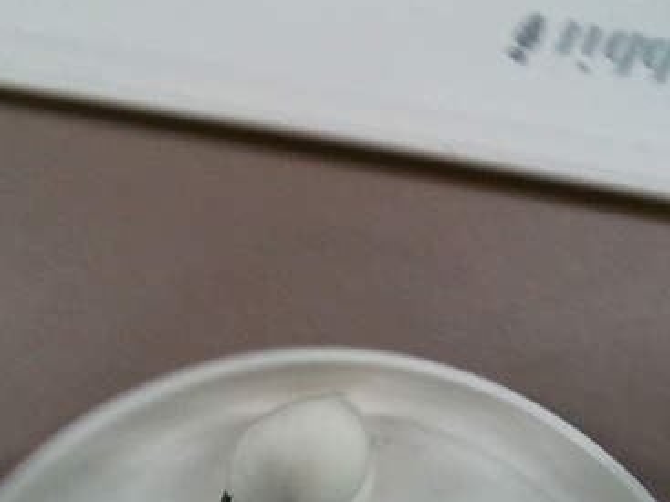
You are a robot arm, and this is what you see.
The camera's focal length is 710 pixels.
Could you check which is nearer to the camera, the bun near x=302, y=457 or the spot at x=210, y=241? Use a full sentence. Comparing how far the bun near x=302, y=457 and the spot at x=210, y=241 are from the camera, the nearer is the bun near x=302, y=457.
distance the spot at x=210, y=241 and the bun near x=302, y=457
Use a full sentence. The straight-line distance between the spot at x=210, y=241 and the bun near x=302, y=457 is 7.3 centimeters.
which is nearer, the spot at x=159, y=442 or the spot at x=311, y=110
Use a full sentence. In the depth comparison of the spot at x=159, y=442 and the spot at x=311, y=110, the closer one is the spot at x=159, y=442.
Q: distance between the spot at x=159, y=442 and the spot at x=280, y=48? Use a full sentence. A string stretched from the spot at x=159, y=442 to the spot at x=280, y=48 would measure 11.3 centimeters.
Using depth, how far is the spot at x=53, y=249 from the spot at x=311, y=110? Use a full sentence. In the real scene, the spot at x=53, y=249 and the spot at x=311, y=110 are separated by 7.9 centimeters, point to point.
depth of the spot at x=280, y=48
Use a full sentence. The spot at x=280, y=48 sits 20.3 centimeters from the camera.
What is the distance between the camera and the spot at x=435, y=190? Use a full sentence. Relative to the camera, the spot at x=435, y=190 sits at a depth of 20.0 centimeters.
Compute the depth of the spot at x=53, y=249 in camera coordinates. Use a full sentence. From the lens, the spot at x=53, y=249 is about 18.8 centimeters away.
